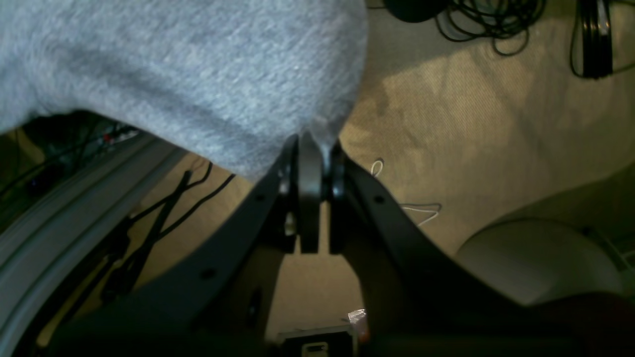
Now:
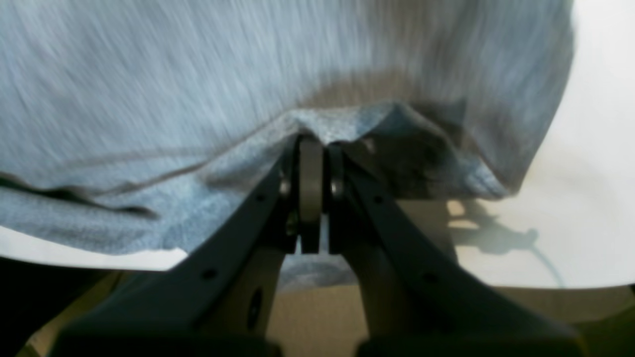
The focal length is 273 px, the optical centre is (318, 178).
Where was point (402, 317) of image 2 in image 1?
on the gripper
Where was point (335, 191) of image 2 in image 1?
on the gripper
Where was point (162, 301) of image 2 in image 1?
on the gripper
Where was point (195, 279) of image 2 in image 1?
on the gripper
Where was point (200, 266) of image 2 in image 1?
on the gripper
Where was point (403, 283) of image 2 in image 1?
on the gripper
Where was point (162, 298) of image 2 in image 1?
on the gripper
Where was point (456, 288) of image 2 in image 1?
on the gripper
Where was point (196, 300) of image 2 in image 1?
on the gripper
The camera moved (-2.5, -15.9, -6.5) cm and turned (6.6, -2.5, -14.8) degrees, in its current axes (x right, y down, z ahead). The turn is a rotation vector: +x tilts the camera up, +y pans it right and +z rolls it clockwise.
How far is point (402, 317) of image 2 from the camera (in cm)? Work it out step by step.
Same point in image 1: it moves with the camera, so can't triangulate
Depth by eye ≈ 5.9 cm
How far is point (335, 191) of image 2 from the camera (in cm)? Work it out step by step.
Same point in image 1: it moves with the camera, so can't triangulate
Depth by eye ≈ 8.9 cm
